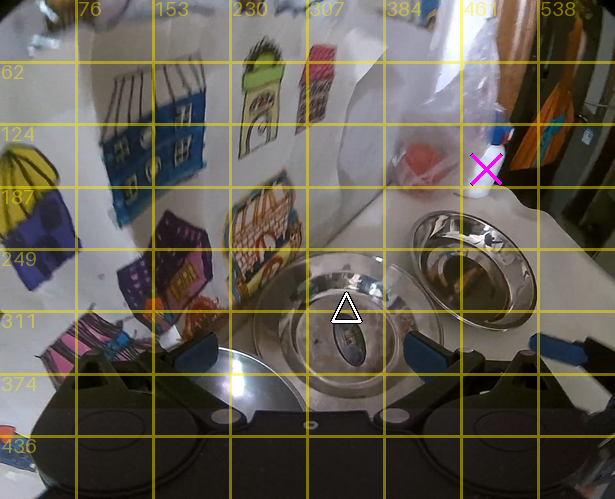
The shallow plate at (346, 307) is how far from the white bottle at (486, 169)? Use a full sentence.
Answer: A string stretched from the white bottle at (486, 169) to the shallow plate at (346, 307) would measure 310 millimetres.
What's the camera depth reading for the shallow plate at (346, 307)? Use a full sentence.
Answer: Measured from the camera, the shallow plate at (346, 307) is 264 millimetres away.
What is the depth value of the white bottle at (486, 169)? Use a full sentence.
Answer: In camera coordinates, the white bottle at (486, 169) has a depth of 356 millimetres.
